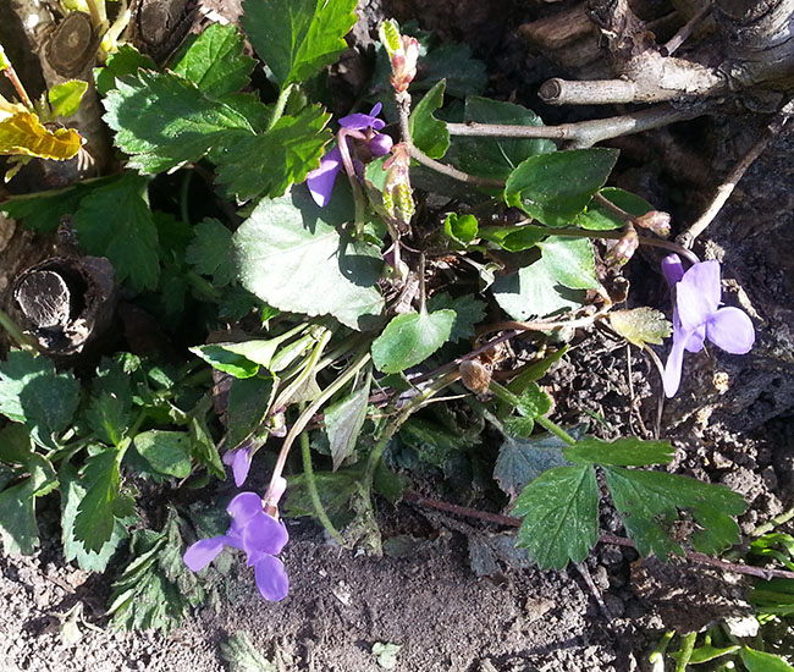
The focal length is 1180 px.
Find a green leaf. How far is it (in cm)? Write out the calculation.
Position in the image: (309, 259)
Edges: (246, 220), (382, 307)
Span in pixels = √((382 - 246)² + (307 - 220)²) = 161 px
Actual span ≈ 2.7 cm
Depth = focal length · actual span / span in pixels = 1180 · 2.7 / 161 = 19.8 cm
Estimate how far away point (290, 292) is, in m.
0.19
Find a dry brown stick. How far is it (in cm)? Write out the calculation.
Position in the image: (582, 127)
Edges: (452, 135), (701, 113)
Span in pixels = √((701 - 452)² + (135 - 113)²) = 250 px
Actual span ≈ 4.5 cm
Depth = focal length · actual span / span in pixels = 1180 · 4.5 / 250 = 21.2 cm
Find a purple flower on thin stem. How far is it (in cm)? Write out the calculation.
Position in the image: (701, 317)
Edges: (674, 395), (698, 264)
Span in pixels = √((698 - 674)² + (395 - 264)²) = 133 px
Actual span ≈ 2.1 cm
Depth = focal length · actual span / span in pixels = 1180 · 2.1 / 133 = 18.6 cm
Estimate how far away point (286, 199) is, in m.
0.19
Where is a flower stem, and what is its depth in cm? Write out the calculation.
Position in the image: (310, 414)
Edges: (265, 500), (368, 348)
Span in pixels = √((368 - 265)² + (500 - 348)²) = 184 px
Actual span ≈ 3.2 cm
Depth = focal length · actual span / span in pixels = 1180 · 3.2 / 184 = 20.5 cm
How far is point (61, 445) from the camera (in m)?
0.23
